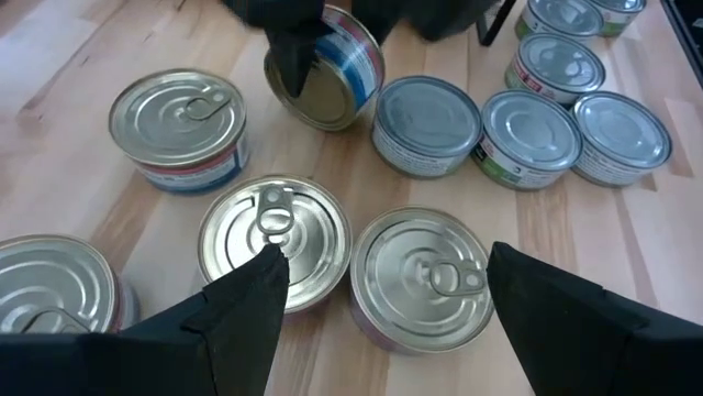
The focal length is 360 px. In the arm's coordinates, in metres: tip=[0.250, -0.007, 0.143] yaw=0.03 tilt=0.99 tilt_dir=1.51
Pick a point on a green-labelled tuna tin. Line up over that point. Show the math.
Green-labelled tuna tin: pixel (528, 149)
Going straight down, the gripper lands at: (341, 366)
Error right in the picture ≈ 0.146 m
Error up in the picture ≈ 0.157 m
Picture right, in the arm's axes = (cos(yaw), sin(yaw)) = (cos(0.03), sin(0.03)) = (1.000, 0.030)
Picture up, in the arm's axes = (-sin(yaw), cos(yaw)) = (-0.030, 1.000)
Move = error right × picture right + error up × picture up = 0.146 × (1.000, 0.030) + 0.157 × (-0.030, 1.000) = (0.141, 0.161) m
Target = tip + move = (0.250, -0.007) + (0.141, 0.161) = (0.391, 0.154) m
Distance to move = √(0.141² + 0.161²) = 0.214 m
Lined up before the move (within 0.02 m)? 0.214 ≥ 0.02, so no
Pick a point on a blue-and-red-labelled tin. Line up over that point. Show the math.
Blue-and-red-labelled tin: pixel (179, 111)
Going straight down, the gripper lands at: (341, 366)
Error right in the picture ≈ -0.125 m
Error up in the picture ≈ 0.152 m
Picture right, in the arm's axes = (cos(yaw), sin(yaw)) = (cos(0.03), sin(0.03)) = (1.000, 0.030)
Picture up, in the arm's axes = (-sin(yaw), cos(yaw)) = (-0.030, 1.000)
Move = error right × picture right + error up × picture up = -0.125 × (1.000, 0.030) + 0.152 × (-0.030, 1.000) = (-0.130, 0.148) m
Target = tip + move = (0.250, -0.007) + (-0.130, 0.148) = (0.120, 0.141) m
Distance to move = √((-0.130)² + 0.148²) = 0.197 m
Lined up before the move (within 0.02 m)? 0.197 ≥ 0.02, so no
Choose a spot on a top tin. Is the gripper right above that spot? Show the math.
Top tin: pixel (277, 209)
Going straight down, the gripper lands at: (341, 366)
Error right in the picture ≈ -0.048 m
Error up in the picture ≈ 0.080 m
Picture right, in the arm's axes = (cos(yaw), sin(yaw)) = (cos(0.03), sin(0.03)) = (1.000, 0.030)
Picture up, in the arm's axes = (-sin(yaw), cos(yaw)) = (-0.030, 1.000)
Move = error right × picture right + error up × picture up = -0.048 × (1.000, 0.030) + 0.080 × (-0.030, 1.000) = (-0.050, 0.079) m
Target = tip + move = (0.250, -0.007) + (-0.050, 0.079) = (0.200, 0.072) m
Distance to move = √((-0.050)² + 0.079²) = 0.093 m
Lined up (within 0.02 m)? 0.093 ≥ 0.02, so no
